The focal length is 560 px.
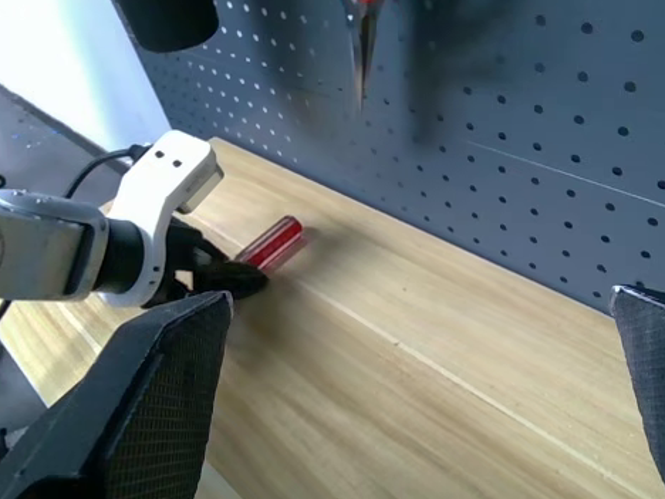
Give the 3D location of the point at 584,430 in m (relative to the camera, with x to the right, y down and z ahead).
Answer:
(0.145, 0.104, 0.309)

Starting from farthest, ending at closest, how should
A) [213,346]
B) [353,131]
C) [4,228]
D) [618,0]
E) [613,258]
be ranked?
1. [353,131]
2. [613,258]
3. [4,228]
4. [618,0]
5. [213,346]

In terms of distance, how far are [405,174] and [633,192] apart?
7.53 inches

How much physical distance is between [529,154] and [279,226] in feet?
0.735

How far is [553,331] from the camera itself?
14.22 inches

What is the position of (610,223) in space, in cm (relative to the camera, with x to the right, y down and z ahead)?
(17.1, -1.6, 33.5)

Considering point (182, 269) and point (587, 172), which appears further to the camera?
point (182, 269)

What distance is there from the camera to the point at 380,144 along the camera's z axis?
0.461m

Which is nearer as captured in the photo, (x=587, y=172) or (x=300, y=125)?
(x=587, y=172)

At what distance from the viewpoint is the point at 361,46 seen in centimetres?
33.3

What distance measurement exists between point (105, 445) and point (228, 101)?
58.0cm

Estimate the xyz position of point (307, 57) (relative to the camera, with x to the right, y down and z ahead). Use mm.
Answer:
(-20, -154, 455)

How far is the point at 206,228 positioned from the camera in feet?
1.754

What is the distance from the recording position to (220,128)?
659 mm

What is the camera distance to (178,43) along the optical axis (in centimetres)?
42.2

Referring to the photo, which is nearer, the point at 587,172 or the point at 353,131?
the point at 587,172

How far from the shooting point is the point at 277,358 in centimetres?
40.3

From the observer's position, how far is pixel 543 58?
29.6 cm

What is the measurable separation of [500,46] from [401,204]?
7.70 inches

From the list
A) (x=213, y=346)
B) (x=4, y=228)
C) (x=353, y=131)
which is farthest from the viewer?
(x=353, y=131)

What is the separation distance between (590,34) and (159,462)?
0.280m

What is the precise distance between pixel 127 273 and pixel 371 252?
0.190 meters

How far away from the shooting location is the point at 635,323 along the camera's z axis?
93mm
